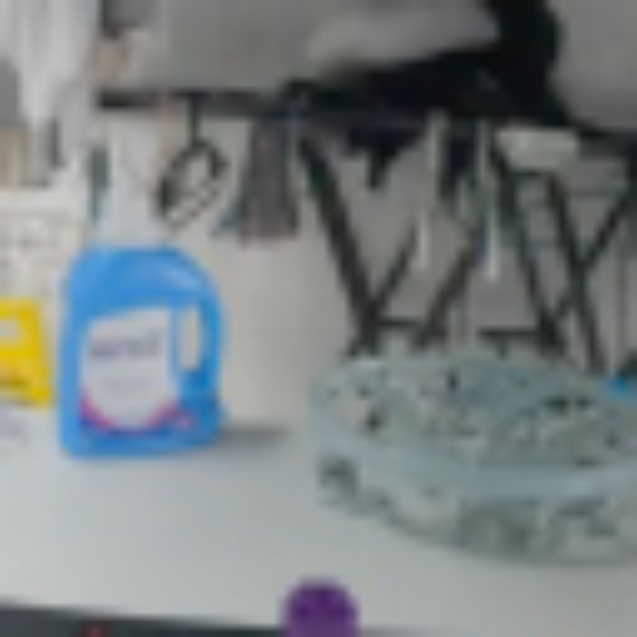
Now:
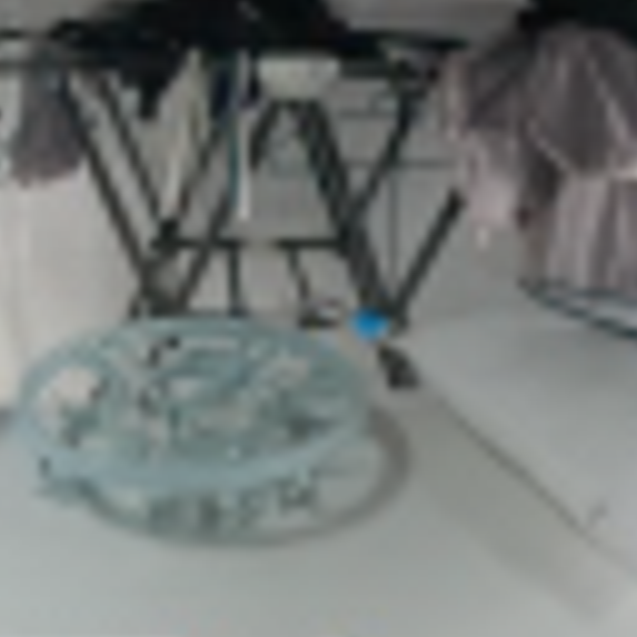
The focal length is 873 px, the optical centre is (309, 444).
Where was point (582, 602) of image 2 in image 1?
out of view
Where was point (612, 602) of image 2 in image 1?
out of view
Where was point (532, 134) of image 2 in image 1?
out of view
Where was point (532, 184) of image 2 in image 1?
out of view
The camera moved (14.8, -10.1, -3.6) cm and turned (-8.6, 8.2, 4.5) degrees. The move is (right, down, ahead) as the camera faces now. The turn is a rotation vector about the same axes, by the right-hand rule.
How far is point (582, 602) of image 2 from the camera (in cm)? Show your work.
Match in image 1: out of view, so can't triangulate
Depth ≈ 66.9 cm
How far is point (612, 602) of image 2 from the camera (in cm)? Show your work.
Match in image 1: out of view, so can't triangulate
Depth ≈ 67.2 cm
